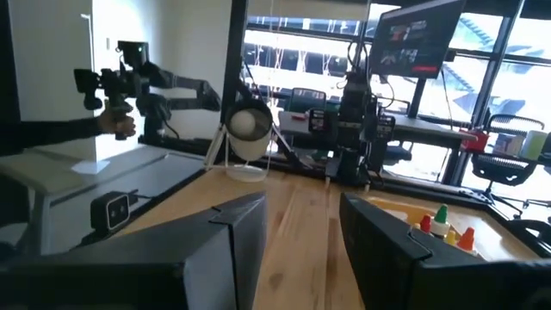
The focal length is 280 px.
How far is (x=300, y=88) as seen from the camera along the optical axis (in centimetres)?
348.0

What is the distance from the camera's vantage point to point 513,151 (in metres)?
2.05

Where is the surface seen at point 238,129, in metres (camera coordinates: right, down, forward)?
(-0.098, -0.058, 0.645)

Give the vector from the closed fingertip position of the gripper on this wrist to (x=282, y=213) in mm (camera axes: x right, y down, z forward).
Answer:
(-8, 98, 444)

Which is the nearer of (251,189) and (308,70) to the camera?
(251,189)

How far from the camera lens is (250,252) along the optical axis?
0.08 m

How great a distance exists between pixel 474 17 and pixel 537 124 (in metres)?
1.36

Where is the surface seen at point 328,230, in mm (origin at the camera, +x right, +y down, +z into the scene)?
(87, 140, 520)

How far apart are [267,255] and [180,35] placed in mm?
3323

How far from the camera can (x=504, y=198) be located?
10.211ft

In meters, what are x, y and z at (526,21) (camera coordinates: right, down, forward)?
(2.557, -1.389, 2.904)

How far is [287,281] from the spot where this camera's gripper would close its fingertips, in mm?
304

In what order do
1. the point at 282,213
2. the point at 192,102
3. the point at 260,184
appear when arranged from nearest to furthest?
the point at 282,213 → the point at 260,184 → the point at 192,102

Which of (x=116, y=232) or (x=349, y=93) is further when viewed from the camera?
(x=349, y=93)

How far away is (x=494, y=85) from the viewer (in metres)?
3.09

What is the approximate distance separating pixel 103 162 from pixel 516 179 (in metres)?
4.11

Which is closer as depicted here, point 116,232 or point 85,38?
point 116,232

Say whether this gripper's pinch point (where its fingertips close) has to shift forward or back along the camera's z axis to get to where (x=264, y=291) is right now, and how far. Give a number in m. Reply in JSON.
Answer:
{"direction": "forward", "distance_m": 0.242}

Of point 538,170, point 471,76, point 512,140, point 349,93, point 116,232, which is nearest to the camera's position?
point 116,232

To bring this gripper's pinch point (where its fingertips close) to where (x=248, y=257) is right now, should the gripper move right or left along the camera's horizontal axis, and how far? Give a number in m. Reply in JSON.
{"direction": "left", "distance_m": 0.019}

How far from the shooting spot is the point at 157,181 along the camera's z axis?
2.201ft

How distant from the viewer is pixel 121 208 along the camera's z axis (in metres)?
0.42

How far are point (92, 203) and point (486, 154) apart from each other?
2.65 meters

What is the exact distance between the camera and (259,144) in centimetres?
65.2

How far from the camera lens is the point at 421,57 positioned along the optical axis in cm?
112.4

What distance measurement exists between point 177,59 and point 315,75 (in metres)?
1.64

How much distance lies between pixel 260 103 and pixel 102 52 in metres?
2.52
